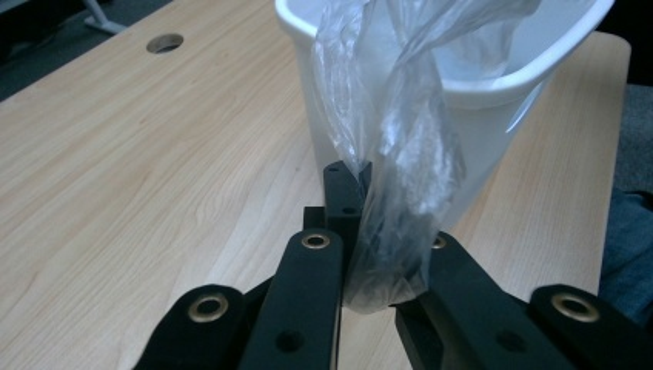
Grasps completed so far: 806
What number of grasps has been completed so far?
806 grasps
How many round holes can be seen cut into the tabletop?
Just one
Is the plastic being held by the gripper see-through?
Yes, the plastic is clear enough to see through.
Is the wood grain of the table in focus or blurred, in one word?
Focused
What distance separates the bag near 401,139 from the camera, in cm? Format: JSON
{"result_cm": 7.5}
